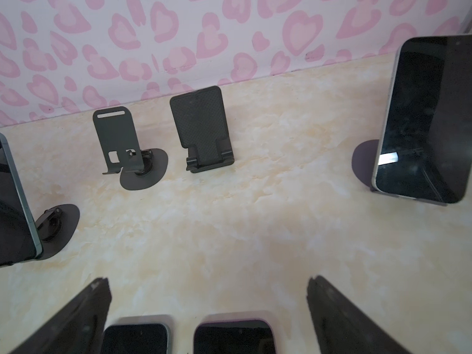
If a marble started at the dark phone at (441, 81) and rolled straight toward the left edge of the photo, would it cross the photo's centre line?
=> Yes
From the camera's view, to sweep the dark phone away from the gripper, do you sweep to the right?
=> Yes
